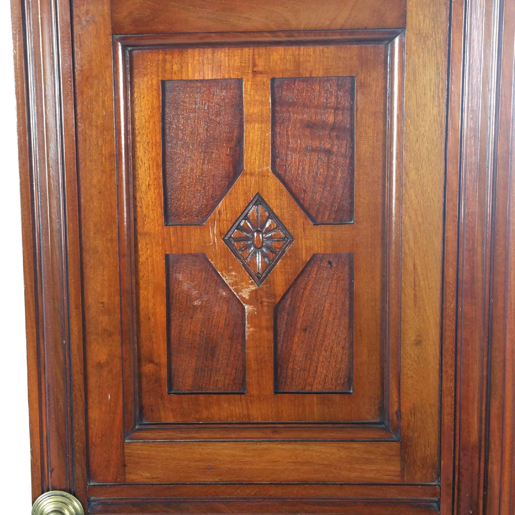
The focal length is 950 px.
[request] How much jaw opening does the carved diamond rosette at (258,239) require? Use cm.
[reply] 6.2 cm
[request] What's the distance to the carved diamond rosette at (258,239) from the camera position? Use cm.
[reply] 85.1 cm
